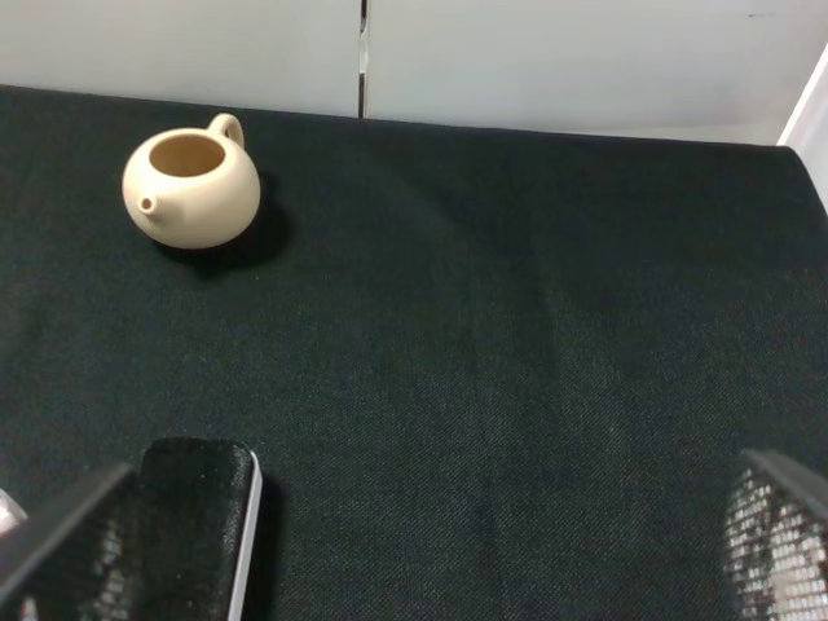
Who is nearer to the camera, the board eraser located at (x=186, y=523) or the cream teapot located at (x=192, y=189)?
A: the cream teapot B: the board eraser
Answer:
B
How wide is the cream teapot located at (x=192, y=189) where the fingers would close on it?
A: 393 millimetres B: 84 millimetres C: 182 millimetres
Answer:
B
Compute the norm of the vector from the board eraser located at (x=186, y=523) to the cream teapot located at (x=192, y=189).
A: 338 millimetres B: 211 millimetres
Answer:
B
